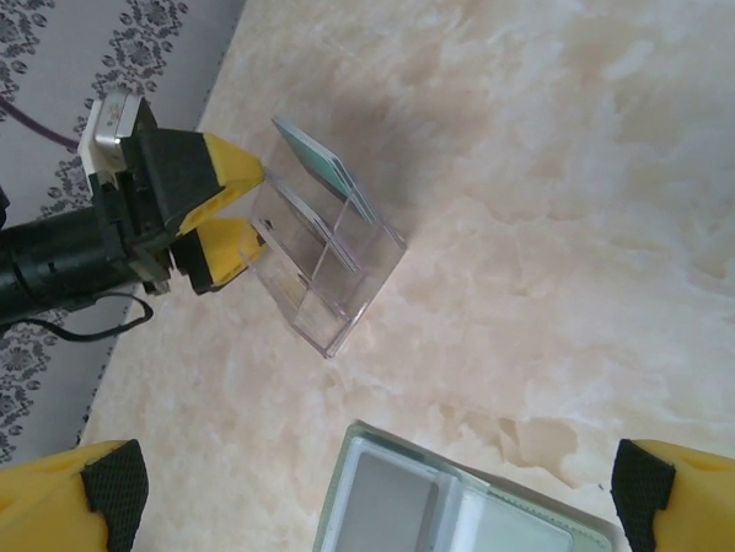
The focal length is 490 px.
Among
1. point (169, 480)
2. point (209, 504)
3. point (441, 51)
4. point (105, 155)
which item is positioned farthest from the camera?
point (169, 480)

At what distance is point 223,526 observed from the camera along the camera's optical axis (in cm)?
35.9

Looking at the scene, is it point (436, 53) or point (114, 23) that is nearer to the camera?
point (436, 53)

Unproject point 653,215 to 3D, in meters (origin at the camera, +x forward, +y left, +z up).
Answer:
(0.223, -0.134, 0.028)

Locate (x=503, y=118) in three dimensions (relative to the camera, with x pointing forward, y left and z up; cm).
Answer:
(29.8, -8.4, 9.8)

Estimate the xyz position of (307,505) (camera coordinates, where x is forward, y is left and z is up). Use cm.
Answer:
(31.2, 3.9, -14.9)

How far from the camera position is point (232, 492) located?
363 mm

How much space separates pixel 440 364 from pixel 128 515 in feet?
0.679

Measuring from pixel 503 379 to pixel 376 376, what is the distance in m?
0.086

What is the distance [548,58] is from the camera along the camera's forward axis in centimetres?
28.8

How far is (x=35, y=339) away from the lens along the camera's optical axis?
0.603m

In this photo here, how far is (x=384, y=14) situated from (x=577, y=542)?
1.338 feet

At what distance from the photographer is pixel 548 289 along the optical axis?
24.7 centimetres

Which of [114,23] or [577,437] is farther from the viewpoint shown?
[114,23]

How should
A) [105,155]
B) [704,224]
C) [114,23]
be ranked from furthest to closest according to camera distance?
[114,23] > [105,155] > [704,224]

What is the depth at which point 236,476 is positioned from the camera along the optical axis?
36.6 centimetres

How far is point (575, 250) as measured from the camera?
24.3cm

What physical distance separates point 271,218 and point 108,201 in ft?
0.464

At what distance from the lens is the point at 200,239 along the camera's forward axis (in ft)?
1.240

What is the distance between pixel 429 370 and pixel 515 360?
5.3cm

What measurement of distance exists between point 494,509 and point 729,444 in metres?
0.102

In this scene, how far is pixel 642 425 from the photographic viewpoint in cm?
20.1

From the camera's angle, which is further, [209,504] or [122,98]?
[209,504]
